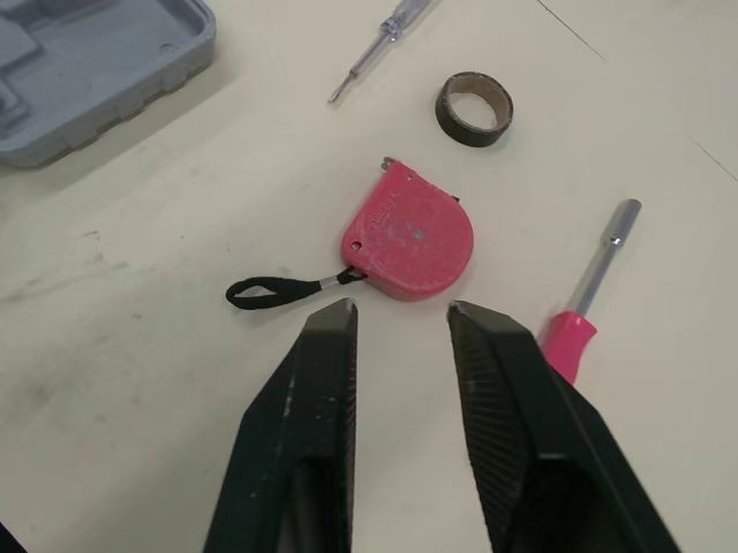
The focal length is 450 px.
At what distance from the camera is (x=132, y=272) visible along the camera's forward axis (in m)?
0.20

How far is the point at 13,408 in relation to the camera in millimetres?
174

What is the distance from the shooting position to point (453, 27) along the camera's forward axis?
0.27 m

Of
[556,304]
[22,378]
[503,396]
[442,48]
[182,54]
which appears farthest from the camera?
[442,48]

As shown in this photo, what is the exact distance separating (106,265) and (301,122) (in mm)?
116

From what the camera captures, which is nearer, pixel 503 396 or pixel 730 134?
pixel 503 396

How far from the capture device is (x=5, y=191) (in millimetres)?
194

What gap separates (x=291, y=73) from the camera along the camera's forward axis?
0.24m

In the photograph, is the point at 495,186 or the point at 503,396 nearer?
the point at 503,396

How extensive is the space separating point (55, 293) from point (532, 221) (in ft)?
0.76

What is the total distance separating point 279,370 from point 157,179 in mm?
173

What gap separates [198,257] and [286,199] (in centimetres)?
5.0

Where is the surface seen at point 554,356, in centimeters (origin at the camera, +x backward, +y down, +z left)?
(-20.8, 3.6, -8.6)

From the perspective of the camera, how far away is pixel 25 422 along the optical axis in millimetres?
174

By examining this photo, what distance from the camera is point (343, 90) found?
241mm

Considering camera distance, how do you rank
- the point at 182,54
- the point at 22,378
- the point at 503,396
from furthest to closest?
the point at 182,54 → the point at 22,378 → the point at 503,396

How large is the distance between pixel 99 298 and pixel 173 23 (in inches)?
5.63

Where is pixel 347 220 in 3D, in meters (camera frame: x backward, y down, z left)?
(-0.223, -0.029, 0.011)

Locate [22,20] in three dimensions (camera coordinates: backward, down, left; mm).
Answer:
(-207, -121, 162)

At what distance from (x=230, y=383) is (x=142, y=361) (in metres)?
0.04

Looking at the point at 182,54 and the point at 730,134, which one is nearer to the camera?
the point at 182,54

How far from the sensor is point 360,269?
8.13 inches

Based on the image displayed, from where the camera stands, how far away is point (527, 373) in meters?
0.07
